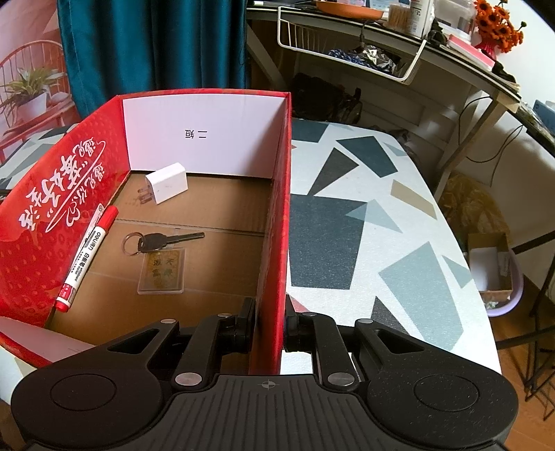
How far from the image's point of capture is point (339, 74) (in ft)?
3.090

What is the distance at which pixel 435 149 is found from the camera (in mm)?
894

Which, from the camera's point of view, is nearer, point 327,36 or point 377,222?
point 377,222

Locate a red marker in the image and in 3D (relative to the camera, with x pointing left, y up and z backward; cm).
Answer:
(87, 257), at (19.7, -1.6, -23.4)

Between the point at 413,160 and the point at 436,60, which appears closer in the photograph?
the point at 436,60

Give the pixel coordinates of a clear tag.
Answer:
(163, 253)

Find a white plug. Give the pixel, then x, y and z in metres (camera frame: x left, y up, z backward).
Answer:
(168,184), at (0.120, 0.071, -0.295)

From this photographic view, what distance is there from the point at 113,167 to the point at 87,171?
0.057 m

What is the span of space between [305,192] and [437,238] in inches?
8.19

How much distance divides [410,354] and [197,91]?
0.316 meters

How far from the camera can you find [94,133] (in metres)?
0.232

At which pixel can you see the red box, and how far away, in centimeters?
[281, 222], 12.3 centimeters

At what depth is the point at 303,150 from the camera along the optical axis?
1.392 ft

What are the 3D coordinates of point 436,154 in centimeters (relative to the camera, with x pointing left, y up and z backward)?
(-73.6, 38.1, -90.5)

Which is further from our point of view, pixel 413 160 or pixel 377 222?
pixel 413 160

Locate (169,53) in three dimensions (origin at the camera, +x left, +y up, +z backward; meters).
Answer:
(0.218, 0.422, -0.436)

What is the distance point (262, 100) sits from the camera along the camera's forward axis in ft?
0.877

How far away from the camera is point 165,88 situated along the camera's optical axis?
1.663ft

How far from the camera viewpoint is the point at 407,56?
17.03 inches

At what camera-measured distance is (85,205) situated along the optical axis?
0.240 meters

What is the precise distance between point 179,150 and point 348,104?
2.621ft
